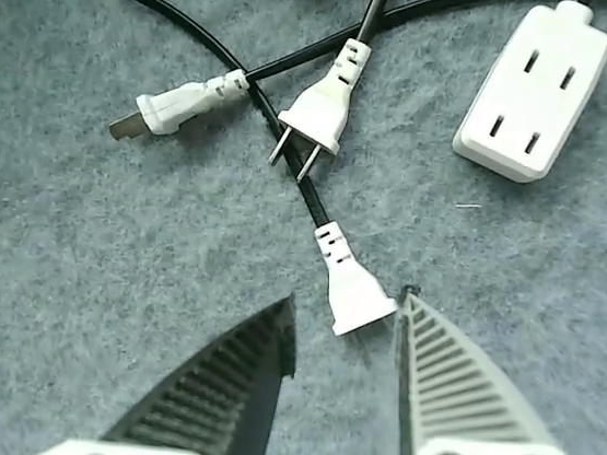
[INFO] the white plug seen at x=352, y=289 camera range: 0.173 meters
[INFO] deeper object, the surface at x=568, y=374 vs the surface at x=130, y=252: the surface at x=130, y=252
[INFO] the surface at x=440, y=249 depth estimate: 0.176 meters
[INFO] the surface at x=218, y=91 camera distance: 0.180 meters
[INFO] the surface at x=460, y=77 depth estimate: 0.174 meters
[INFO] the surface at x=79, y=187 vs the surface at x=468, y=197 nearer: the surface at x=468, y=197
